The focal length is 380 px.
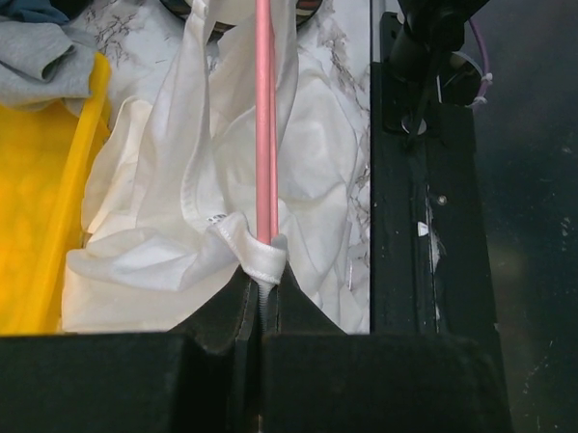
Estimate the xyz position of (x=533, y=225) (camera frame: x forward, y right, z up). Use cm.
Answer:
(41.6, 27.1, -1.0)

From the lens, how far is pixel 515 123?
472 millimetres

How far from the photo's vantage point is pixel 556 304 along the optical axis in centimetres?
38.1

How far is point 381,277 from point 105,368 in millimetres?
361

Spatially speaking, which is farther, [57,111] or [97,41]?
[97,41]

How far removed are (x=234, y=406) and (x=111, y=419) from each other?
3.4 cm

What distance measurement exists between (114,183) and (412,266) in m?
0.302

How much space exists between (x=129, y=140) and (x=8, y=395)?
0.408m

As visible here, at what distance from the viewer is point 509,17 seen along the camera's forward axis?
1.816 ft

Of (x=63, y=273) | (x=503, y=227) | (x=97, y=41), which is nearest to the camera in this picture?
(x=63, y=273)

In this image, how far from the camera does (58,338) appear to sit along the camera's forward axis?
34mm

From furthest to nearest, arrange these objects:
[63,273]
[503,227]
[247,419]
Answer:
[503,227] → [63,273] → [247,419]

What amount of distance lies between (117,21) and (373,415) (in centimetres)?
55.2

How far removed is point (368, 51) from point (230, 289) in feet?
1.549

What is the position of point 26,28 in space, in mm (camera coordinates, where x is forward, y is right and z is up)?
(335, -235, 168)

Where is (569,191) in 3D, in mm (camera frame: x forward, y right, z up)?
(440, 330, 29)

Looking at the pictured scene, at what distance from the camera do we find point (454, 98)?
0.477 m

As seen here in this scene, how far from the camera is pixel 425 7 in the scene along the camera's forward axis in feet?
1.190

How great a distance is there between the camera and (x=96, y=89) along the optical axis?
34.1cm

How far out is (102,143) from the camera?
370 mm

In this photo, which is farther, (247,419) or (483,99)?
(483,99)

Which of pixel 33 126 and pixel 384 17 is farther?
pixel 384 17

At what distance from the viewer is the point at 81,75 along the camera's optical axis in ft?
1.071
